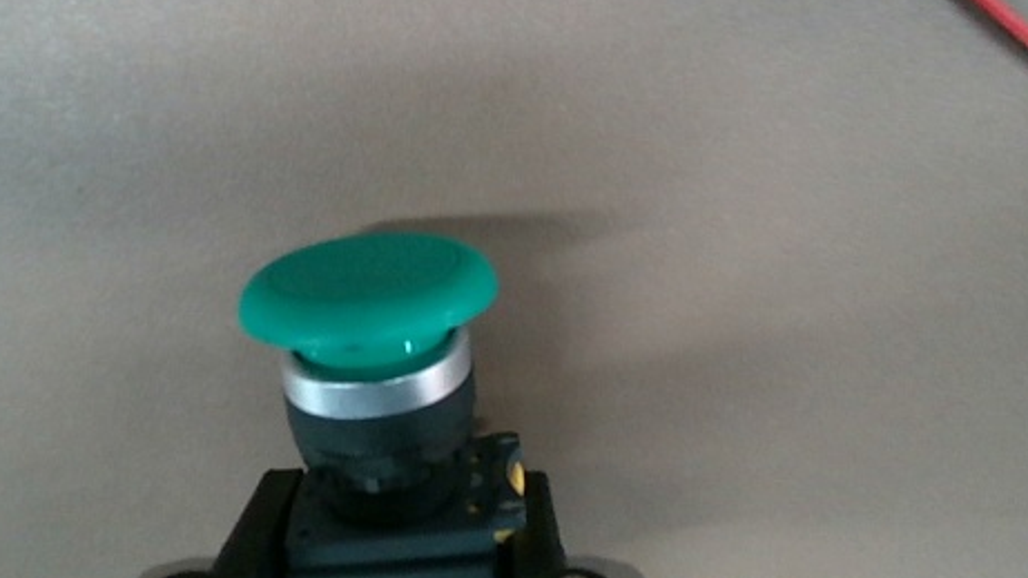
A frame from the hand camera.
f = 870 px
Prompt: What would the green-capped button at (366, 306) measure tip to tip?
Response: roughly 37 mm

